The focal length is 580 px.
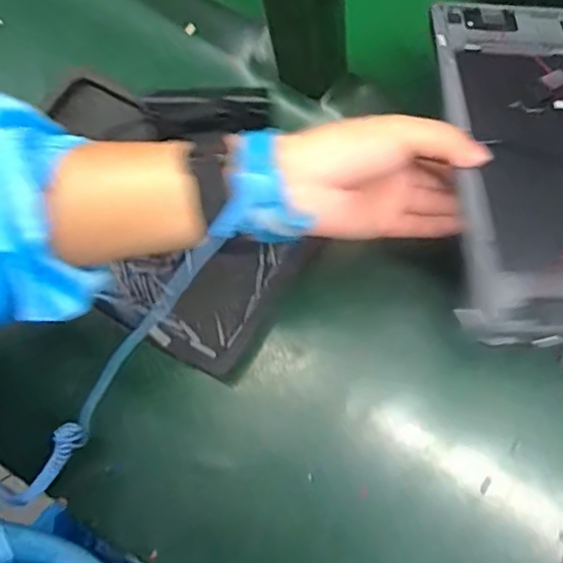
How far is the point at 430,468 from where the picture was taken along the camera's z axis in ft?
1.283

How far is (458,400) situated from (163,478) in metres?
0.214

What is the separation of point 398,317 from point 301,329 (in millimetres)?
73

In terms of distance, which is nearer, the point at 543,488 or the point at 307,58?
the point at 543,488

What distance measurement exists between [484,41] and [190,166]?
0.732 ft

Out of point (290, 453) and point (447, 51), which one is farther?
point (290, 453)

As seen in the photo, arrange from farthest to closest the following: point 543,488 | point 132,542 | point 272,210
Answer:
point 132,542, point 543,488, point 272,210

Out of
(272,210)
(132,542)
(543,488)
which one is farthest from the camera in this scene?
(132,542)

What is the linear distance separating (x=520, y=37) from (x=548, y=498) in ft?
1.046

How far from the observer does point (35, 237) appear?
291 mm

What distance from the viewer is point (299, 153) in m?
0.306

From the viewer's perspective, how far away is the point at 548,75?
14.15 inches

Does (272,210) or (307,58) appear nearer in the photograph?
(272,210)

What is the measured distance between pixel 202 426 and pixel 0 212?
0.673ft

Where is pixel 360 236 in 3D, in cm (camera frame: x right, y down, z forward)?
(4.8, -2.7, 34.1)

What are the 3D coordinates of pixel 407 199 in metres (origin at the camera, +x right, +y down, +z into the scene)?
(0.079, -0.051, 0.354)

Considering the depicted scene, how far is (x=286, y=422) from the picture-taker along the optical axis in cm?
42.6

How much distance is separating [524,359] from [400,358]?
0.089m

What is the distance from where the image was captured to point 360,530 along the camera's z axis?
0.387 metres

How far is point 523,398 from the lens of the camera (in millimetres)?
390

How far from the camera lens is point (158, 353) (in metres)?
0.442

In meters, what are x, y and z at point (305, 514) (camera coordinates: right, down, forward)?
(0.019, 0.160, 0.401)

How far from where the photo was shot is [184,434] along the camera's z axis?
432 mm
